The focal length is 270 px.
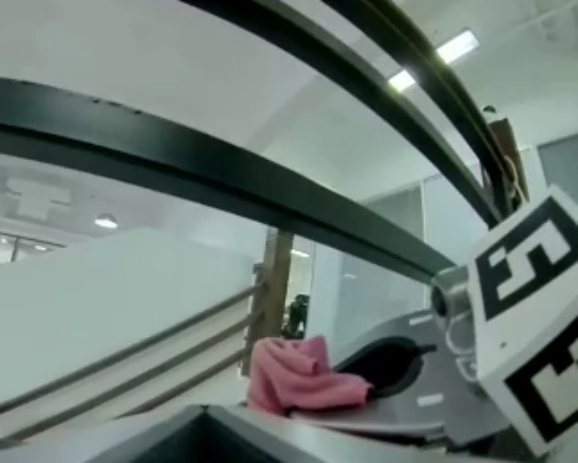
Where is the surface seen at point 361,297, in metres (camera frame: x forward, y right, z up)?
(3.262, 0.879, -0.751)

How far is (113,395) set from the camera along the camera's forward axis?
1.003 m

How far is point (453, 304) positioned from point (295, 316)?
4.727m

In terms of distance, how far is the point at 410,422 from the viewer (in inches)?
4.71

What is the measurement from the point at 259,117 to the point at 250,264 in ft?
4.316

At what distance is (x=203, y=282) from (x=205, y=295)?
0.246ft

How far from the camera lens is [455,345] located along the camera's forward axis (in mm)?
135

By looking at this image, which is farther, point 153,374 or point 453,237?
point 453,237

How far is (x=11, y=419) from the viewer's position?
64.6 centimetres

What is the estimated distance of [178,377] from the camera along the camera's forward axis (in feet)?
4.085

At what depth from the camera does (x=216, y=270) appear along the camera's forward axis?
156.3 cm

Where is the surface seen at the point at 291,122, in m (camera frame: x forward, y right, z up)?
(2.176, 0.045, 0.854)

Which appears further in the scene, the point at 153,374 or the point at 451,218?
the point at 451,218

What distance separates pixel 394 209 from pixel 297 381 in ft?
11.270

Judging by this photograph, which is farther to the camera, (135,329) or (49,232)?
(49,232)

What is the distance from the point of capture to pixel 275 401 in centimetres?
15.8

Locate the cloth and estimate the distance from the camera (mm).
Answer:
[304,374], 157 mm

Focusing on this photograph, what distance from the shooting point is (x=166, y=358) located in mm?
1232
